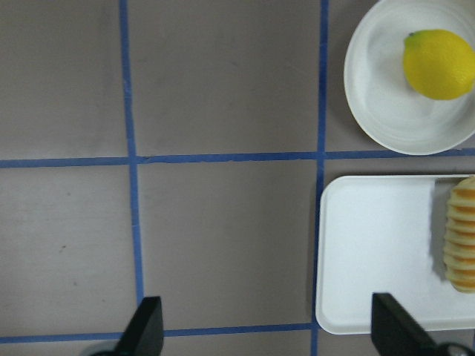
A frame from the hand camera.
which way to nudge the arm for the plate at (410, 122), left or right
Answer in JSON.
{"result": "right"}
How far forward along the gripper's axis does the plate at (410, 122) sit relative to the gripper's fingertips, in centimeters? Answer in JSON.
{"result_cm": 29.5}
